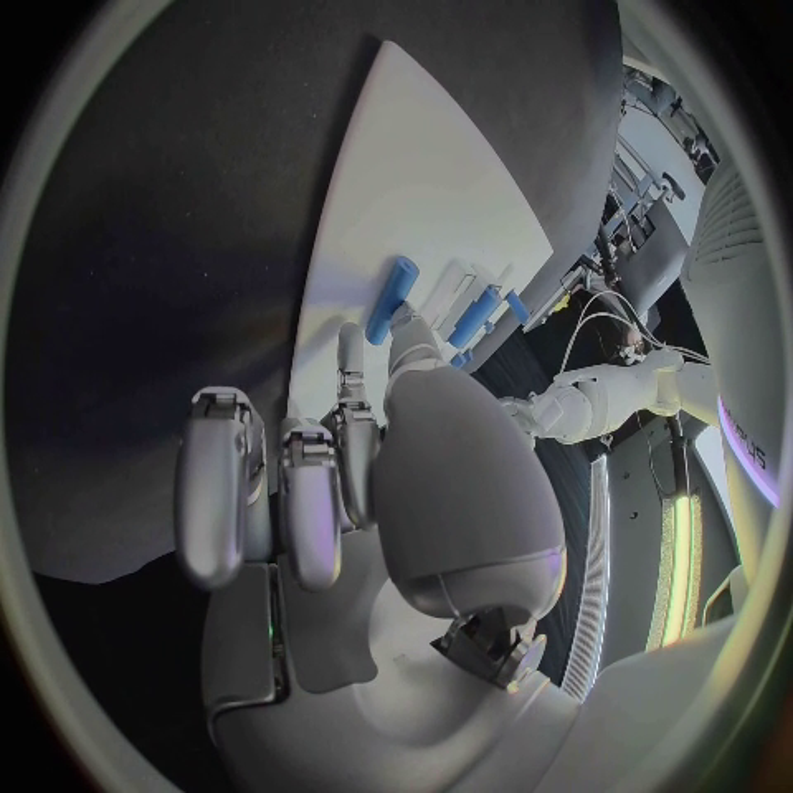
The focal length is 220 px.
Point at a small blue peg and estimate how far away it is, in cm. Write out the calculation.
Position in the image: (394, 301)
Edge pixels: (369, 340), (409, 259)
Apparent span = sqrt((409 - 369)^2 + (340 - 259)^2) = 90 px
Actual span ≈ 5.2 cm
Depth = focal length * actual span / apparent span = 220 * 5.2 / 90 = 12.7 cm
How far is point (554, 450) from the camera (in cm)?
191.9
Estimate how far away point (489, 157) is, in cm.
8.9
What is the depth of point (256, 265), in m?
0.07
